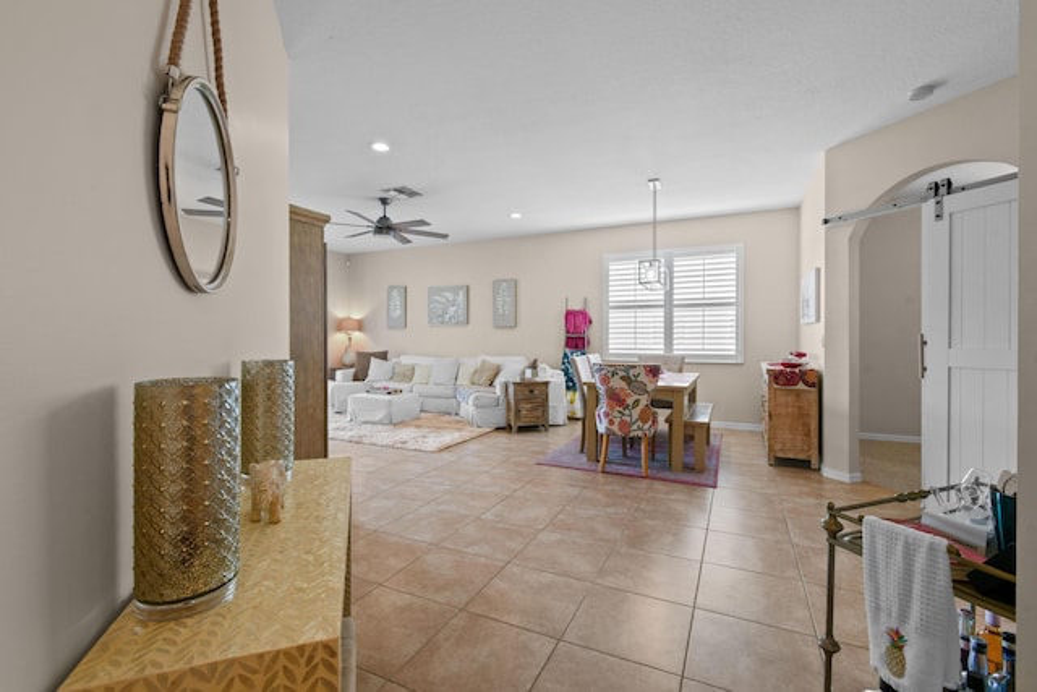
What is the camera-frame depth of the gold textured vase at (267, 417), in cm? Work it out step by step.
Edges: (289, 360), (289, 475)
Real size parallel to the image plane ≈ 32.2 cm
Apparent size = 475 − 360 = 115 px
Focal length ≈ 460 px
Depth = focal length × real size ÷ apparent size = 460 × 32.2 ÷ 115 = 128.8 cm
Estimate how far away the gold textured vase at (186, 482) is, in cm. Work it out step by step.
Edges: (187, 377), (186, 612)
Real size parallel to the image plane ≈ 36.1 cm
Apparent size = √((187 − 186)² + (612 − 377)²) = 235 px
Depth = focal length × real size ÷ apparent size = 460 × 36.1 ÷ 235 = 70.7 cm
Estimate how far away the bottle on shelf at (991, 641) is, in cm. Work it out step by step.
Edges: (989, 610), (993, 672)
Real size parallel to the image plane ≈ 17.8 cm
Apparent size = √((993 − 989)² + (672 − 610)²) = 62 px
Depth = focal length × real size ÷ apparent size = 460 × 17.8 ÷ 62 = 132.1 cm
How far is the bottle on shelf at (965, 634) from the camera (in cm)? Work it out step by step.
Edges: (965, 607), (967, 669)
Real size parallel to the image plane ≈ 18.8 cm
Apparent size = √((967 − 965)² + (669 − 607)²) = 62 px
Depth = focal length × real size ÷ apparent size = 460 × 18.8 ÷ 62 = 139.5 cm
